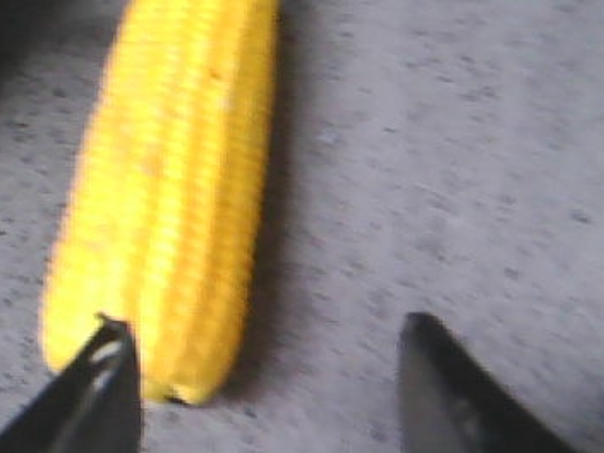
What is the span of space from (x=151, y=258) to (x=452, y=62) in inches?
4.79

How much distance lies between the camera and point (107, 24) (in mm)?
284

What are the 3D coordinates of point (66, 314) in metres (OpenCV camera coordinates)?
(-0.056, 0.021, 0.202)

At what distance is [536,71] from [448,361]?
0.184m

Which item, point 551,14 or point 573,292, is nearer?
point 573,292

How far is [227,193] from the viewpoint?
217 mm

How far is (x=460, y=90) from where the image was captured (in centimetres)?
26.3

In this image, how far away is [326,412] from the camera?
9.08 inches

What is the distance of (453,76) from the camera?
0.265m

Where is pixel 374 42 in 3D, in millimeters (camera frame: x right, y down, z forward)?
(24, -60, 272)

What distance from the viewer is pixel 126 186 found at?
0.684ft

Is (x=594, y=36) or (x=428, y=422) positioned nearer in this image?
(x=428, y=422)

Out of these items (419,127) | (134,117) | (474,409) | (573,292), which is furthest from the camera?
(419,127)

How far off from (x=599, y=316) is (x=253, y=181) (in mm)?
100

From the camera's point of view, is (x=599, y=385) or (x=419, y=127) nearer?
(x=599, y=385)

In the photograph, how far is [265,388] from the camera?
0.234m

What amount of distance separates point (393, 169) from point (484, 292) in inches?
1.77

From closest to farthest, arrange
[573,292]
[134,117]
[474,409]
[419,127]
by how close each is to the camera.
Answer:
[474,409] → [134,117] → [573,292] → [419,127]

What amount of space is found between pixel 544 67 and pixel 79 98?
0.150 metres

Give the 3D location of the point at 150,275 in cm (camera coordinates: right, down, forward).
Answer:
(-3.6, 1.2, 20.1)

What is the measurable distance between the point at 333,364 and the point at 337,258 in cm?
3.1

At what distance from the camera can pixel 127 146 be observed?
0.212 metres

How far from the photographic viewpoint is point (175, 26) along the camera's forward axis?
227 mm
